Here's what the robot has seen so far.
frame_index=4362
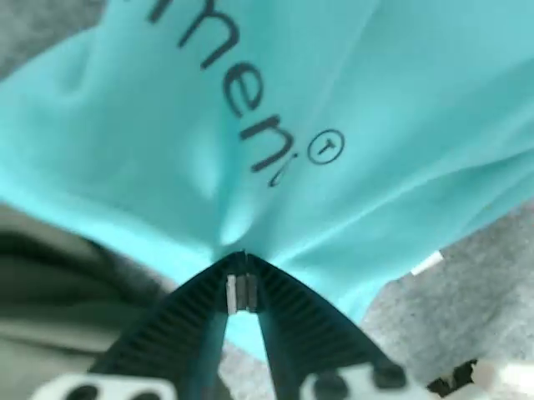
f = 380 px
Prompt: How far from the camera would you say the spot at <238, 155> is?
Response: 112 millimetres

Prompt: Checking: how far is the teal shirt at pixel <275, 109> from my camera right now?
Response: 106 millimetres

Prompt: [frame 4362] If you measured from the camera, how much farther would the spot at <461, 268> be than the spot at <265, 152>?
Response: 55 millimetres

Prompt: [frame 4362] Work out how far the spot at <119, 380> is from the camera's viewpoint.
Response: 74 millimetres

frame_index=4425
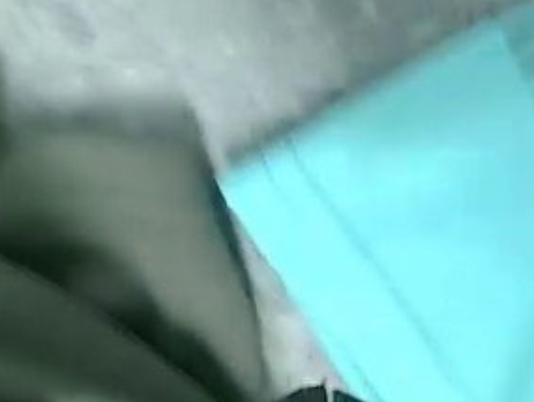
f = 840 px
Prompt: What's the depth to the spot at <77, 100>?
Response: 183 millimetres

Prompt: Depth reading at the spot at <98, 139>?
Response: 175 millimetres

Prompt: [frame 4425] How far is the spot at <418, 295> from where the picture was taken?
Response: 186 millimetres

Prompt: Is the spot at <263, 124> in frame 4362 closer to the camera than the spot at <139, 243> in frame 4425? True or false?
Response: true

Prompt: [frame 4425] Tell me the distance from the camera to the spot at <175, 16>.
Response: 175 millimetres

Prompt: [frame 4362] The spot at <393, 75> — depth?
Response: 109 millimetres

